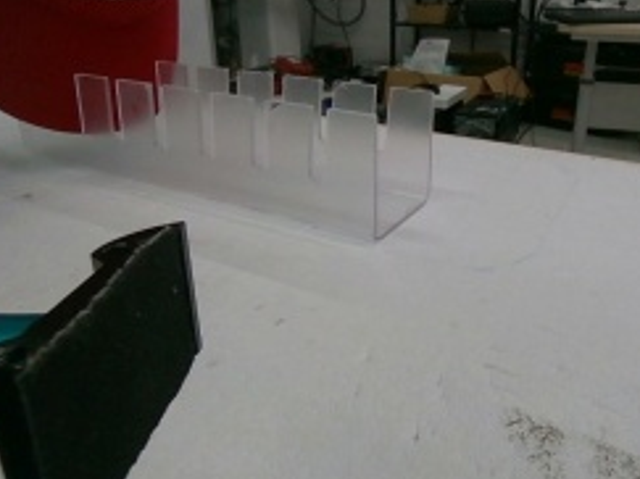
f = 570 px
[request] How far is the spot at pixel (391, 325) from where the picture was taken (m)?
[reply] 0.23 m.
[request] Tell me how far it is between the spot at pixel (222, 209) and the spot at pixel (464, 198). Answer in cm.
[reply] roughly 14 cm
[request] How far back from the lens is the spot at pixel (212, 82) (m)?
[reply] 0.40 m or so.
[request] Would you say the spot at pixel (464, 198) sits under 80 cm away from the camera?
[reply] yep
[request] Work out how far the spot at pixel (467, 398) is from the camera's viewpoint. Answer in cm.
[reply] Its depth is about 19 cm.
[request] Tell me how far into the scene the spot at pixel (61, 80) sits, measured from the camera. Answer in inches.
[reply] 15 in, roughly.
